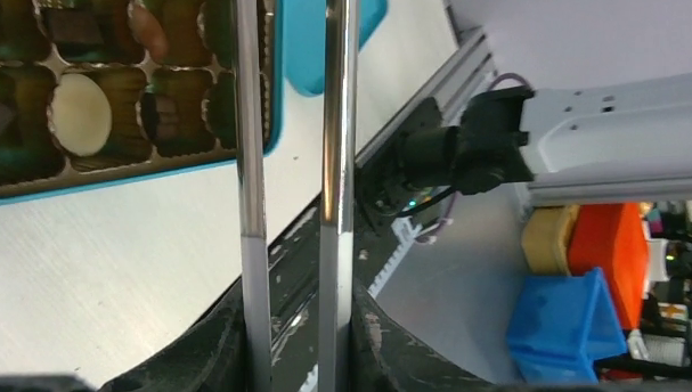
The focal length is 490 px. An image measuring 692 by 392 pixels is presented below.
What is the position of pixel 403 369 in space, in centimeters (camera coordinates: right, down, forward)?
(0.9, 2.8, 7.9)

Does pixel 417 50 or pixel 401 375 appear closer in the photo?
pixel 401 375

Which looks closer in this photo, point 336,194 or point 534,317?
point 336,194

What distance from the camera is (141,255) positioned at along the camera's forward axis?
0.321 metres

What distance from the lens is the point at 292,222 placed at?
0.433 meters

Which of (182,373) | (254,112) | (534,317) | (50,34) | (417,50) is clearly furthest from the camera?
(534,317)

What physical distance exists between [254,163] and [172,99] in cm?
16.1

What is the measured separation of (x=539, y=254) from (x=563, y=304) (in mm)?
93

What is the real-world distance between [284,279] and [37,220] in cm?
20.4

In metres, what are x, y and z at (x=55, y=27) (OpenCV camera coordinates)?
(-0.125, -0.072, 0.205)

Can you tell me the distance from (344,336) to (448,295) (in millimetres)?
554

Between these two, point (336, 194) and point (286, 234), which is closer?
point (336, 194)

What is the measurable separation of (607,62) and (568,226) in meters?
0.258

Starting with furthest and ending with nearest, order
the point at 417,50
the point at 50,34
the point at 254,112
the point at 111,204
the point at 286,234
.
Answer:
the point at 417,50
the point at 286,234
the point at 111,204
the point at 50,34
the point at 254,112

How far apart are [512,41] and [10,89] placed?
2.319 feet

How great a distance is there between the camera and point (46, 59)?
0.656 feet

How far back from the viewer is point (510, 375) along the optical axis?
2.544ft

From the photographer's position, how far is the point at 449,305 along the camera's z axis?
2.094 ft

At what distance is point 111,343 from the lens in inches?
11.82

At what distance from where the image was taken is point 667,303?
11.801 feet

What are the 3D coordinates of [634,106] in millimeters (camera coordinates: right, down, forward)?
(225, -69, 408)

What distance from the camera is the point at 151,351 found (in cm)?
32.1

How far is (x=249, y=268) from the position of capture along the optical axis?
0.342 ft
